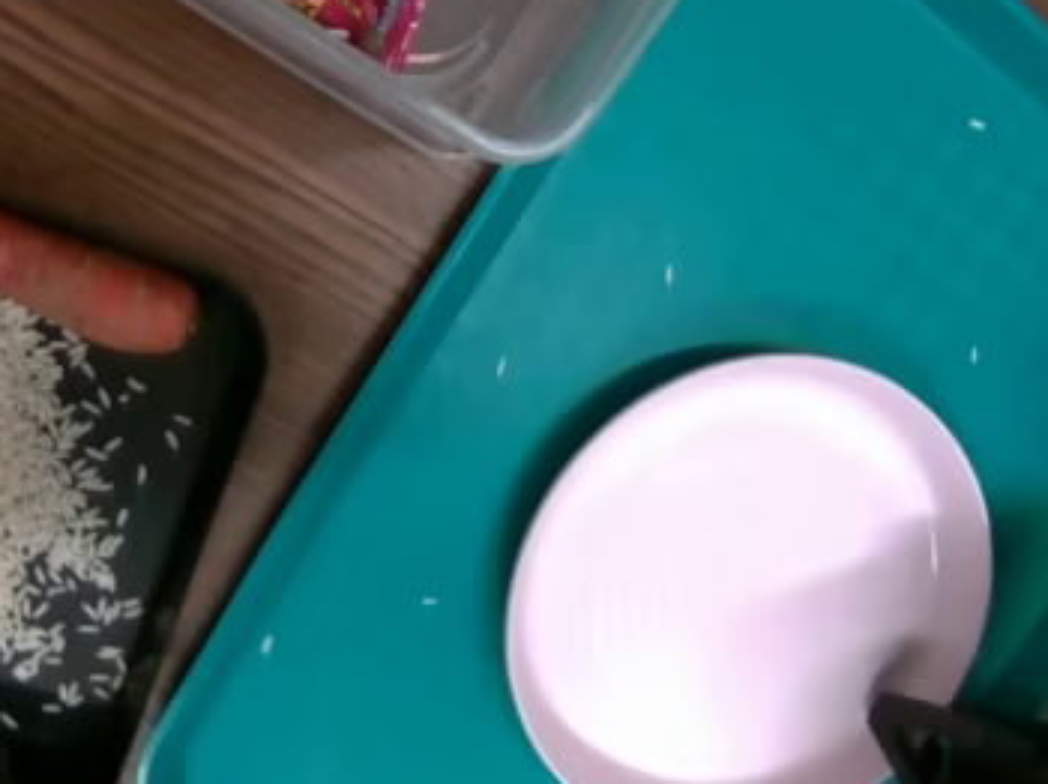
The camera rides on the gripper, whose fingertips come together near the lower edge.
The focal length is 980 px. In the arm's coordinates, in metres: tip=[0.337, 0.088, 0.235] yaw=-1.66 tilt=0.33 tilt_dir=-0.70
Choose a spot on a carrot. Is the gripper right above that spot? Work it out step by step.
Carrot: at (124, 303)
Where the gripper would land: (334, 395)
Gap right in the picture: about -0.062 m
Gap up in the picture: about 0.033 m
Picture right, in the arm's axes = (cos(yaw), sin(yaw)) = (cos(-1.66), sin(-1.66)) = (-0.089, -0.996)
Picture up, in the arm's axes = (-sin(yaw), cos(yaw)) = (0.996, -0.089)
Move = gap right * picture right + gap up * picture up = -0.062 * (-0.089, -0.996) + 0.033 * (0.996, -0.089) = (0.038, 0.059) m
New position = tip + move = (0.337, 0.088) + (0.038, 0.059) = (0.375, 0.147) m
Length of the move = sqrt(0.038^2 + 0.059^2) = 0.070 m
Lined up (within 0.02 m)? 0.070 >= 0.02, so no
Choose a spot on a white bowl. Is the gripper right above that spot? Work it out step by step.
White bowl: at (756, 570)
Where the gripper would land: (334, 395)
Gap right in the picture: about 0.153 m
Gap up in the picture: about -0.067 m
Picture right, in the arm's axes = (cos(yaw), sin(yaw)) = (cos(-1.66), sin(-1.66)) = (-0.089, -0.996)
Picture up, in the arm's axes = (-sin(yaw), cos(yaw)) = (0.996, -0.089)
Move = gap right * picture right + gap up * picture up = 0.153 * (-0.089, -0.996) + (-0.067) * (0.996, -0.089) = (-0.080, -0.146) m
New position = tip + move = (0.337, 0.088) + (-0.080, -0.146) = (0.257, -0.058) m
Length of the move = sqrt((-0.080)^2 + (-0.146)^2) = 0.166 m
Lined up (within 0.02 m)? 0.166 >= 0.02, so no
